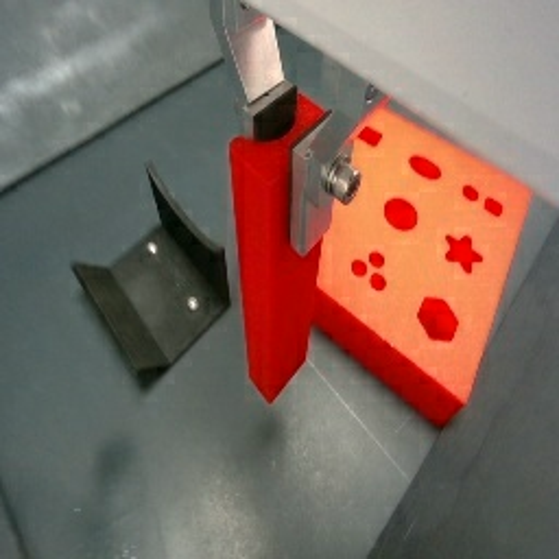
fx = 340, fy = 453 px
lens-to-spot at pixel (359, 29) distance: 72 mm
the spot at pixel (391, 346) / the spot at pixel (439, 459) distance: 80 mm
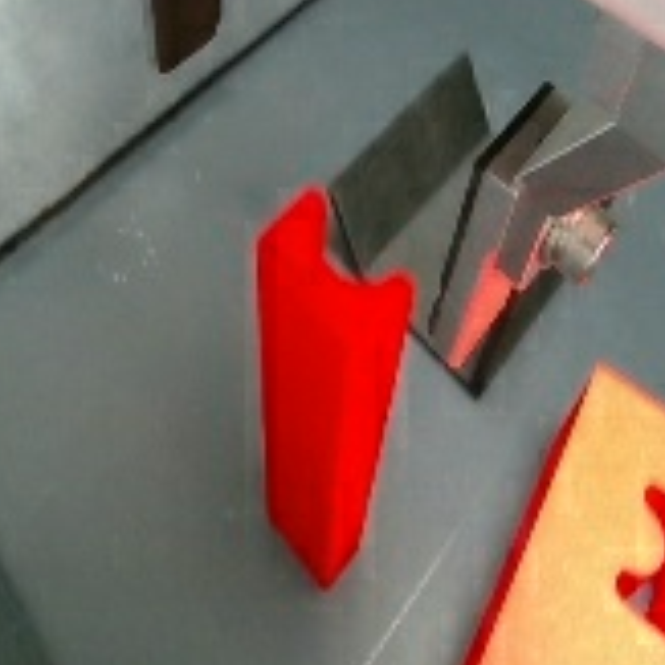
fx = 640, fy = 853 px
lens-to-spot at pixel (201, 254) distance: 355 mm
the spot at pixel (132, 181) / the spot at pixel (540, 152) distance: 316 mm
